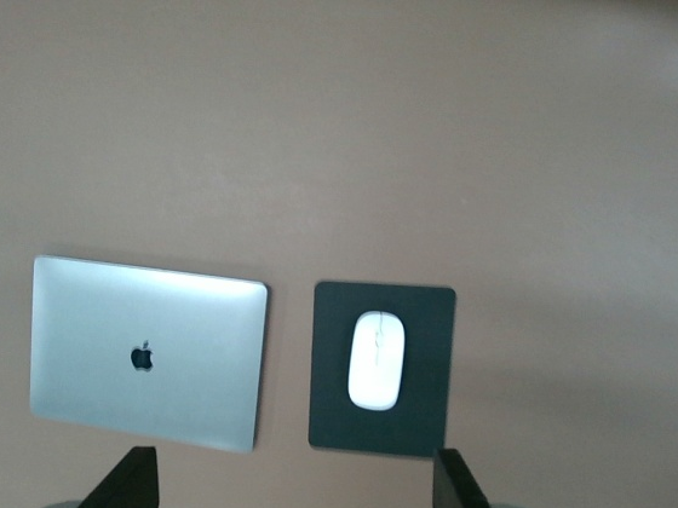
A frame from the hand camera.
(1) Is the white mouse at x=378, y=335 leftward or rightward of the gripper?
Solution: Right
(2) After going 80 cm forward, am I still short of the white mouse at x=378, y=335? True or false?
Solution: False
